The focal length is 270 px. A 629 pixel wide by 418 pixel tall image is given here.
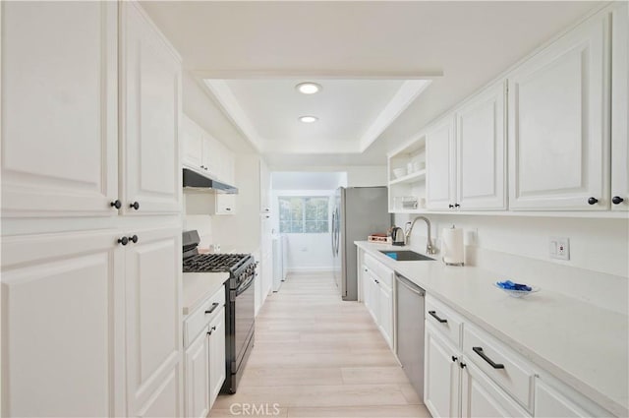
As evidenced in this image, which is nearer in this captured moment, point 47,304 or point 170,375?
point 47,304

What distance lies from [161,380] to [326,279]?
14.4 ft

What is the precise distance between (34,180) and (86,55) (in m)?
0.38

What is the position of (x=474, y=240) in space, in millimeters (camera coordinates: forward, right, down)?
(2227, 1315, 259)

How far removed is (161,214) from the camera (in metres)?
1.14

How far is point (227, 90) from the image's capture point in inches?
84.4

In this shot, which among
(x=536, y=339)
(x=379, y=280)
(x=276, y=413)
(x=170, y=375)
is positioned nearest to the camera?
(x=536, y=339)

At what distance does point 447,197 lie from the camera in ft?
7.11

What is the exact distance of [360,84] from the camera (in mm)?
2125

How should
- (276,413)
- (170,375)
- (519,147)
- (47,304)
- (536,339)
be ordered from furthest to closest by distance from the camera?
(276,413) → (519,147) → (170,375) → (536,339) → (47,304)

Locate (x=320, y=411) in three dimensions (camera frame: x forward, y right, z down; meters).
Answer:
(1.84, 0.04, 1.38)

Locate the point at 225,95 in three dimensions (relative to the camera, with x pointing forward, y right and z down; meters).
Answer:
(2.10, -0.69, -0.88)

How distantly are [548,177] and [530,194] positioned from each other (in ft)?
0.43

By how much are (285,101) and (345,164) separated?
220 cm

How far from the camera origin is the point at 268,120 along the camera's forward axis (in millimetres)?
2928

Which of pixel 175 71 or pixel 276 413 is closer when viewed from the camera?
pixel 175 71

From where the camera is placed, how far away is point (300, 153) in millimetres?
3676

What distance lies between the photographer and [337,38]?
1.26 m

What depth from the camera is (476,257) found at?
218 cm

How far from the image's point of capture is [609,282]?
124cm

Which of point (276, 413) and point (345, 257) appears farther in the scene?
point (345, 257)

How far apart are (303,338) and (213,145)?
225 cm

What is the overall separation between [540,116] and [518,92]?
218 mm
